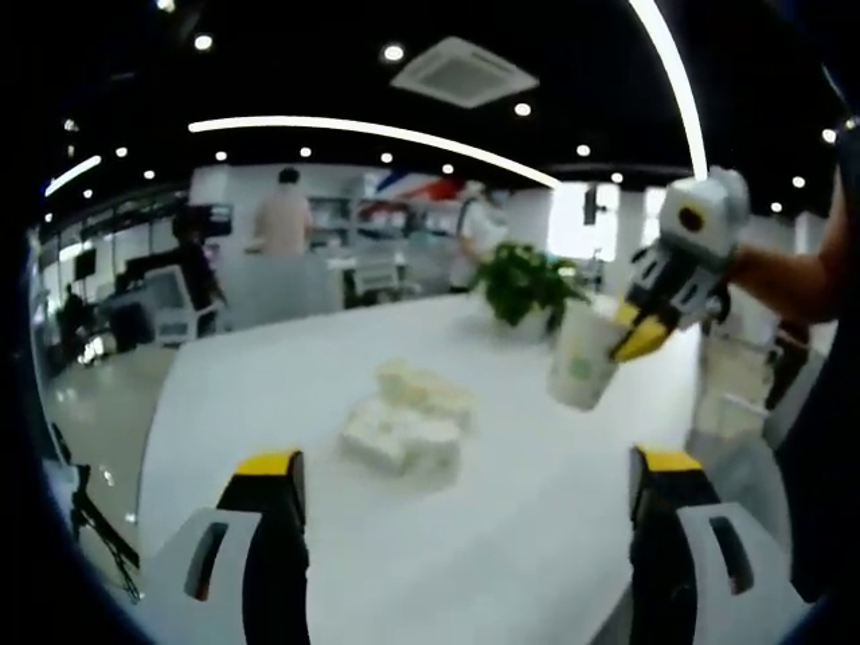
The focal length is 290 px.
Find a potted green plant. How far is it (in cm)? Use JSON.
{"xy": [527, 285], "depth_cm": 78.2}
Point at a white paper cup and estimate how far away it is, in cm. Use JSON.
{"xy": [583, 368], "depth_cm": 21.3}
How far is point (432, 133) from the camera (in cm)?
389.2
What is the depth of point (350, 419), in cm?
39.4
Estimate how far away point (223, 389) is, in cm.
48.4
